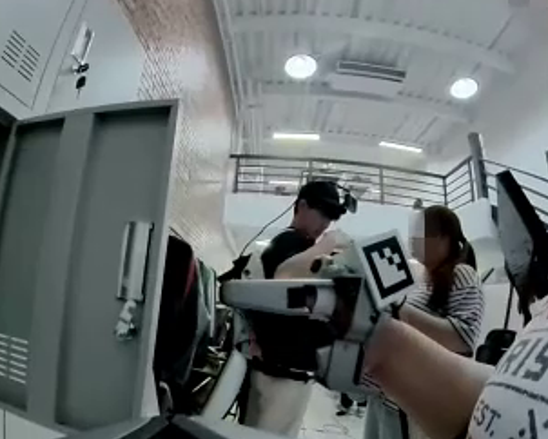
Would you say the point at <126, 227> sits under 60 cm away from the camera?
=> yes
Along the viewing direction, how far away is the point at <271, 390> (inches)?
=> 43.0 in
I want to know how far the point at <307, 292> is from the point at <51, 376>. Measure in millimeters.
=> 297 mm
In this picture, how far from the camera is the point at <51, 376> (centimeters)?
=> 20.3 cm
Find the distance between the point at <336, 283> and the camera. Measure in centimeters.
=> 25.3 cm
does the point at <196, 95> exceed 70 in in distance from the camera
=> yes
